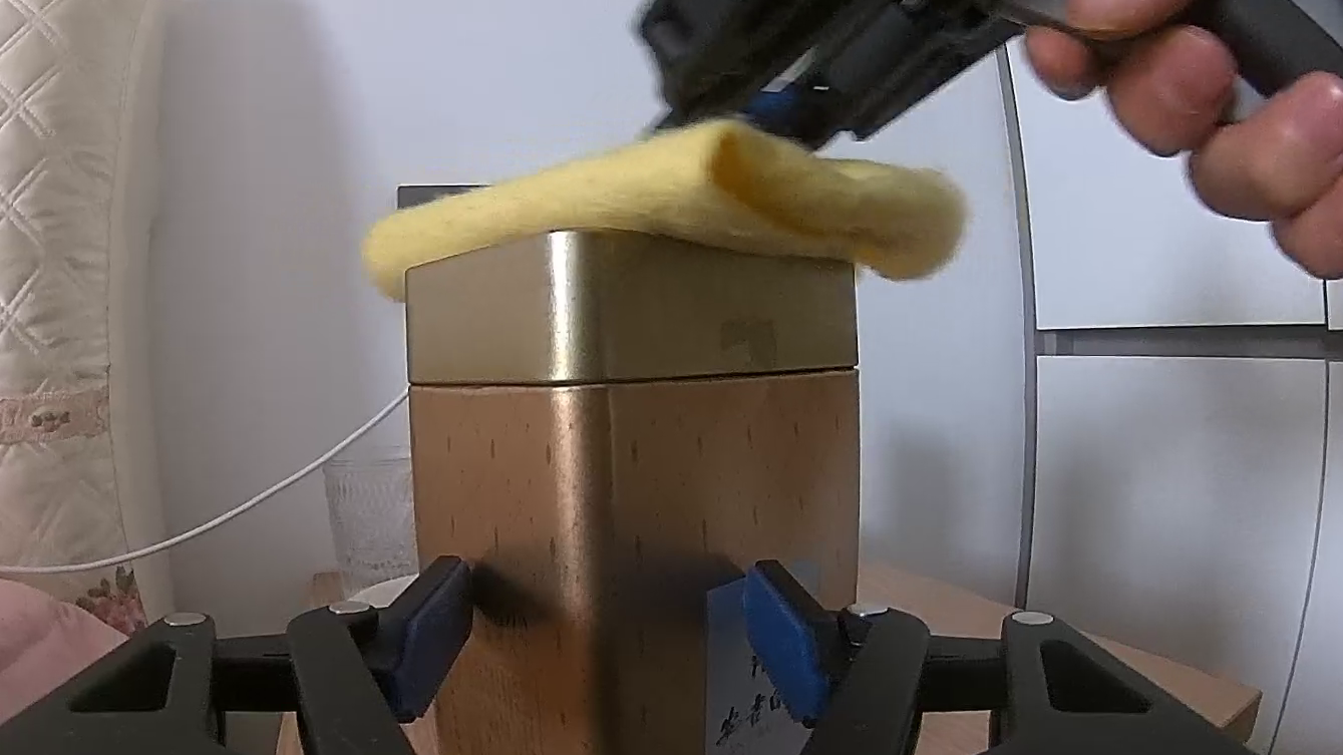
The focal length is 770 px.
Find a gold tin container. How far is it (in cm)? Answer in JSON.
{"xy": [637, 415], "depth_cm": 12.6}
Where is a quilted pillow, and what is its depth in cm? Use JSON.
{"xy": [35, 62], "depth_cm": 39.4}
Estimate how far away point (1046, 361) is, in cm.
72.7
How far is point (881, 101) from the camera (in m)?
0.168
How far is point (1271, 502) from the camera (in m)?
0.472
